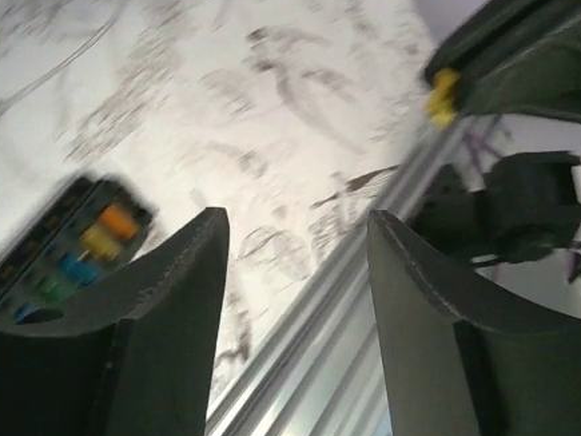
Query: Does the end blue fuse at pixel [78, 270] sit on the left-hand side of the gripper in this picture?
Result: yep
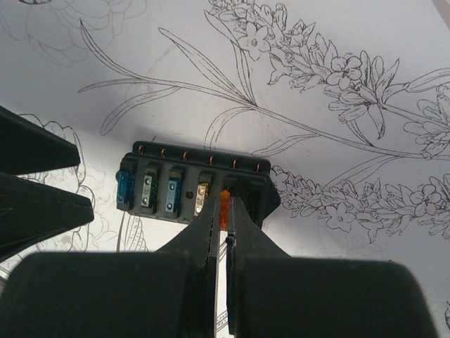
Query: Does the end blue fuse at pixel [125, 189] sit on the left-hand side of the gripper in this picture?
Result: yep
